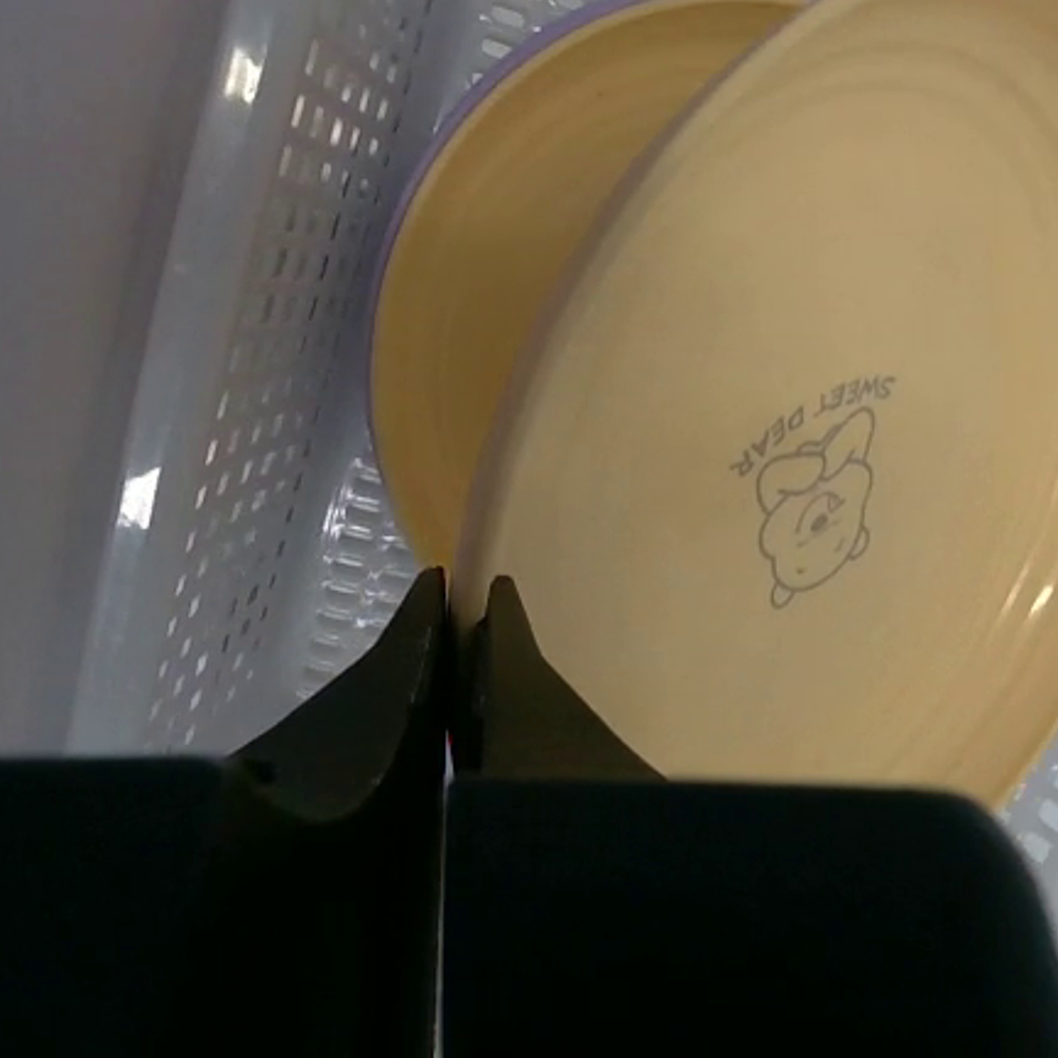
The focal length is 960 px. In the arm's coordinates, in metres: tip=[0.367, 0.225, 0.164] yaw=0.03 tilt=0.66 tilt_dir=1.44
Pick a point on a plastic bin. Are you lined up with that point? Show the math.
Plastic bin: pixel (280, 397)
Going straight down, the gripper lands at: (438, 452)
Gap right in the image ≈ -0.039 m
Gap up in the image ≈ 0.016 m
Image right, in the arm's axes = (cos(yaw), sin(yaw)) = (cos(0.03), sin(0.03)) = (1.000, 0.030)
Image up, in the arm's axes = (-sin(yaw), cos(yaw)) = (-0.030, 1.000)
Move = gap right × image right + gap up × image up = -0.039 × (1.000, 0.030) + 0.016 × (-0.030, 1.000) = (-0.039, 0.015) m
New position = tip + move = (0.367, 0.225) + (-0.039, 0.015) = (0.328, 0.240) m
Distance to move = √((-0.039)² + 0.015²) = 0.042 m
Lined up (within 0.02 m)? 0.042 ≥ 0.02, so no
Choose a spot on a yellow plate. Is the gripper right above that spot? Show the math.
Yellow plate: pixel (880, 373)
Going straight down, the gripper lands at: (438, 452)
Gap right in the image ≈ 0.084 m
Gap up in the image ≈ 0.029 m
Image right, in the arm's axes = (cos(yaw), sin(yaw)) = (cos(0.03), sin(0.03)) = (1.000, 0.030)
Image up, in the arm's axes = (-sin(yaw), cos(yaw)) = (-0.030, 1.000)
Move = gap right × image right + gap up × image up = 0.084 × (1.000, 0.030) + 0.029 × (-0.030, 1.000) = (0.083, 0.032) m
New position = tip + move = (0.367, 0.225) + (0.083, 0.032) = (0.450, 0.257) m
Distance to move = √(0.083² + 0.032²) = 0.089 m
Lined up (within 0.02 m)? 0.089 ≥ 0.02, so no
